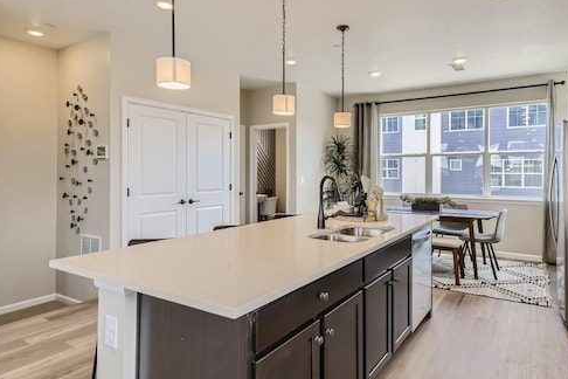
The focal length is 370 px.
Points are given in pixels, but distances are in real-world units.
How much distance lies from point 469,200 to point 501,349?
11.5 feet

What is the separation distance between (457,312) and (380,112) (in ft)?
13.3

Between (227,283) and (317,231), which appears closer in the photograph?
(227,283)

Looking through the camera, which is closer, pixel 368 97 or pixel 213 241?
pixel 213 241

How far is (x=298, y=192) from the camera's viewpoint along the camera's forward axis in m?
5.91

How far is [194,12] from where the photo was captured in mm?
3243

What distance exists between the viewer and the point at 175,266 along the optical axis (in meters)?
1.67

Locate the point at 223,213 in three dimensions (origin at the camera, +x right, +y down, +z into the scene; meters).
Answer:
(-0.82, 0.32, 5.18)

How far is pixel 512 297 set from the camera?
3.69 meters

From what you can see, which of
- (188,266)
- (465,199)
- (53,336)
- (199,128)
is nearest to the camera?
(188,266)

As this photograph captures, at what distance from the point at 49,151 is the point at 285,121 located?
3.16 metres

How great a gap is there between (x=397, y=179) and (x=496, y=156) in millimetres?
1636

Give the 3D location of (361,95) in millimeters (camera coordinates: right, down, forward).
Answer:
(1443, -1745, 6624)

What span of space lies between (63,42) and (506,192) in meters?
6.21

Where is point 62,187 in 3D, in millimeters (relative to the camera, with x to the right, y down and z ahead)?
(-2483, -31, 4360)

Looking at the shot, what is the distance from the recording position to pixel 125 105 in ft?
12.9

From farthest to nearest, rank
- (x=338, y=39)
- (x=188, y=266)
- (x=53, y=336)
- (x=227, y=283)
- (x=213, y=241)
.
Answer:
1. (x=338, y=39)
2. (x=53, y=336)
3. (x=213, y=241)
4. (x=188, y=266)
5. (x=227, y=283)

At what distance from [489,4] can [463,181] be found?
3.51 m

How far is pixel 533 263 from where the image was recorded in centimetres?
504

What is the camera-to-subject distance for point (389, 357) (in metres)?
2.32

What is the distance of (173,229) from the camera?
4522mm

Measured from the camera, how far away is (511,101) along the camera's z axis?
5.27 m

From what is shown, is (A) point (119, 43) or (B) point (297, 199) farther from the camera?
(B) point (297, 199)
